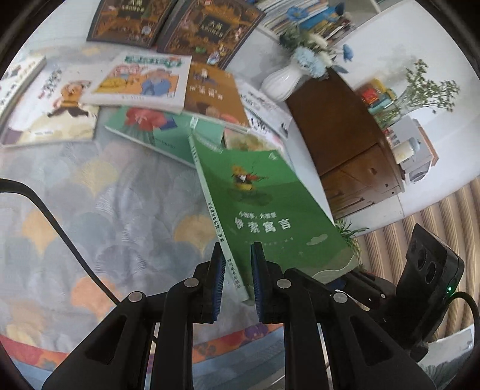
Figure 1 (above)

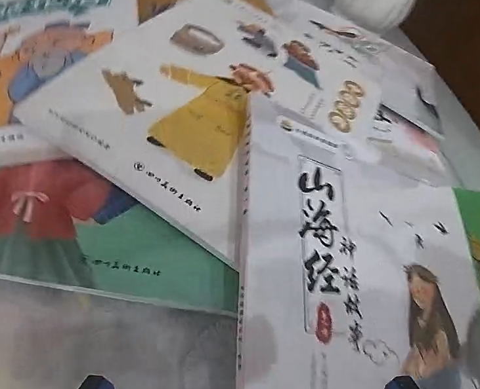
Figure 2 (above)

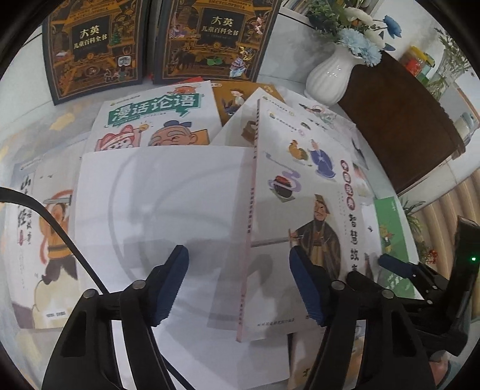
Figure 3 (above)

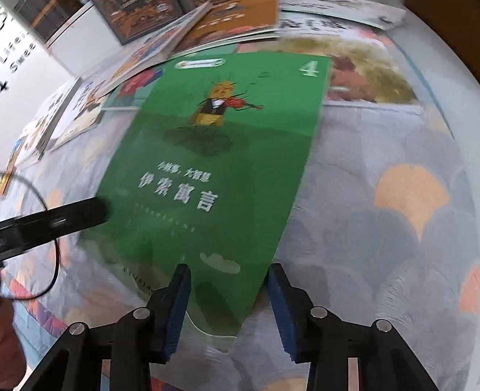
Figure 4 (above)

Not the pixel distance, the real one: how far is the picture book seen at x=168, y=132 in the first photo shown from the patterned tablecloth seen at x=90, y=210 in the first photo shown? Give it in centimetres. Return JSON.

{"result_cm": 14.4}

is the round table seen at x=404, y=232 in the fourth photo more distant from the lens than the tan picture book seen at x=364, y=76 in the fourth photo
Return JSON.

{"result": false}

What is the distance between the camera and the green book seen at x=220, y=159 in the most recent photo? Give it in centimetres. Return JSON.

{"result_cm": 14.5}

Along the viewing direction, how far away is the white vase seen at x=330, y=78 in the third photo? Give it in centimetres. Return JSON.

{"result_cm": 29.8}

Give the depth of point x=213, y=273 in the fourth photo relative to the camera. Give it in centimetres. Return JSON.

{"result_cm": 12.0}

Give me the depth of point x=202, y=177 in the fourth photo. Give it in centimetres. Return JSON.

{"result_cm": 14.4}

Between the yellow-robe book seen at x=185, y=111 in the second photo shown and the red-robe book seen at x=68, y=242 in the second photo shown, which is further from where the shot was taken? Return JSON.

{"result": "yellow-robe book"}

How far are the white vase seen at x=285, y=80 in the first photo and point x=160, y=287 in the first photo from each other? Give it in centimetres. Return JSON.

{"result_cm": 56.8}

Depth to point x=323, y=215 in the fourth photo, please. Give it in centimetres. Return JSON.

{"result_cm": 12.1}

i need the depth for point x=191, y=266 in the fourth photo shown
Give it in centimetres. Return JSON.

{"result_cm": 12.6}

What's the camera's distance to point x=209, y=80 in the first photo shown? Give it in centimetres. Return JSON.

{"result_cm": 33.5}

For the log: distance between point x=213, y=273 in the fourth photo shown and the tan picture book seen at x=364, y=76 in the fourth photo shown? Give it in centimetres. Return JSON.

{"result_cm": 19.3}

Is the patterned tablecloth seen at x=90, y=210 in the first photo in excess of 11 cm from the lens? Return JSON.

{"result": true}

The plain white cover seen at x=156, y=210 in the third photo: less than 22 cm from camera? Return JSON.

{"result": true}

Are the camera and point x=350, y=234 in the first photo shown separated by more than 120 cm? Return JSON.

{"result": true}

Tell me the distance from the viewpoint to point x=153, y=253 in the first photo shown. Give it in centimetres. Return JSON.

{"result_cm": 17.9}

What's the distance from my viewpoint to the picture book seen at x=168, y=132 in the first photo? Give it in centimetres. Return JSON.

{"result_cm": 22.9}

